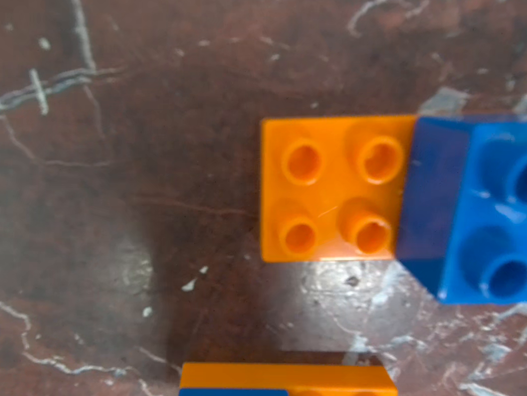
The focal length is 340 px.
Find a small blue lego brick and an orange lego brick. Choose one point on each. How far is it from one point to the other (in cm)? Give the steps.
Small blue lego brick: at (525, 199), depth ≈ 5.5 cm
Orange lego brick: at (334, 163), depth ≈ 7.4 cm
Offset across the image ≈ 2.6 cm
Depth offset = 7.4 - 5.5 = 1.9 cm
Straight-line distance = √(offset across the image² + depth offset²) = √(2.6² + 1.9²) = 3.2 cm
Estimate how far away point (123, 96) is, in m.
0.081
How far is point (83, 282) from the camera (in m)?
0.098
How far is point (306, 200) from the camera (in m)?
0.077
